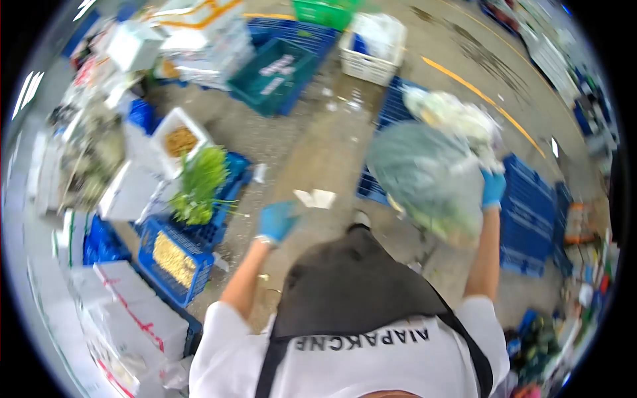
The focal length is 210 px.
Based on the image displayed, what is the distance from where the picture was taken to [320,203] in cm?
150.0

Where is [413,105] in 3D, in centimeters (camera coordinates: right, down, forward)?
(72.5, -67.3, 126.4)

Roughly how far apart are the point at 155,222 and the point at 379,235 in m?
1.706

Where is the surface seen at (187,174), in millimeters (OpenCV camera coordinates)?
(-871, -153, 1199)

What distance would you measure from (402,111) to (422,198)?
1037 mm

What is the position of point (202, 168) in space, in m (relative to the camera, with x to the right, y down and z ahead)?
(-0.758, -0.196, 1.232)

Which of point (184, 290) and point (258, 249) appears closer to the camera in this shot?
point (258, 249)

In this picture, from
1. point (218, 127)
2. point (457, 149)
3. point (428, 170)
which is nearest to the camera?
point (457, 149)

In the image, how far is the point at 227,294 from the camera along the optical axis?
385mm

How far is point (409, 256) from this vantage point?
142.6cm

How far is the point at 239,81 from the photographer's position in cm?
136.3

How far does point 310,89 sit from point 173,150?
129.3 centimetres

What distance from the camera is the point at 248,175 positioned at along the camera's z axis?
4.876 feet

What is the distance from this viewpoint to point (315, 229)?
5.065 feet

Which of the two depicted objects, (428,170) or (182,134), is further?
(182,134)

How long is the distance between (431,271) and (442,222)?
0.973 meters

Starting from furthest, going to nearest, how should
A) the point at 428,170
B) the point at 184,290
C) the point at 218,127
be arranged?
1. the point at 218,127
2. the point at 184,290
3. the point at 428,170

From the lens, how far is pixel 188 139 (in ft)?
4.273

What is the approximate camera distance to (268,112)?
59.07 inches

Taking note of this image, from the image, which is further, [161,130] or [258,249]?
[161,130]

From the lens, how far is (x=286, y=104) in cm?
144.4

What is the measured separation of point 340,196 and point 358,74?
3.425 ft

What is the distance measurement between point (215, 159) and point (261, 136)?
481 mm
